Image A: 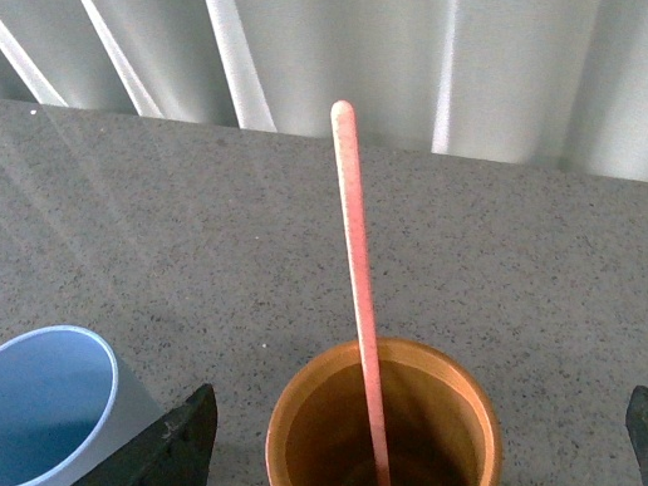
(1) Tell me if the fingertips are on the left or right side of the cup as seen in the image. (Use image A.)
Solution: left
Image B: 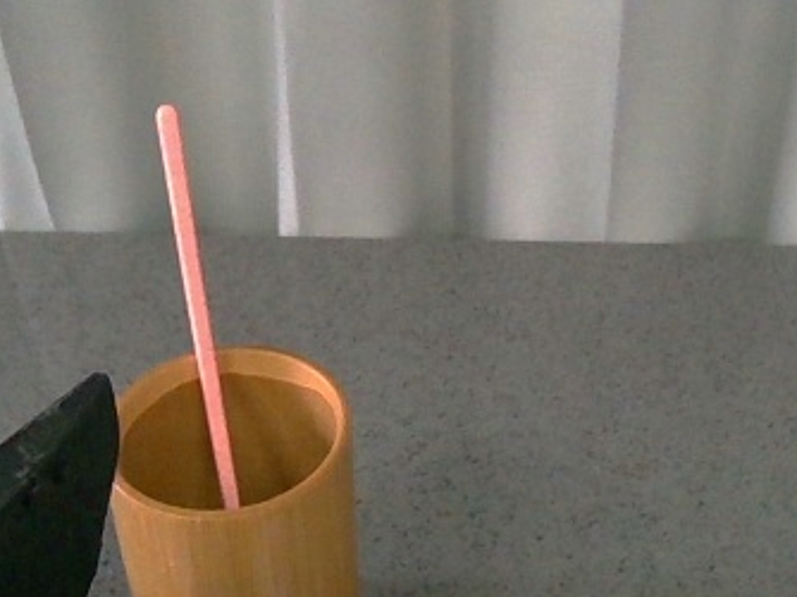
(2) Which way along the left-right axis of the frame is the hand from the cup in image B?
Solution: right
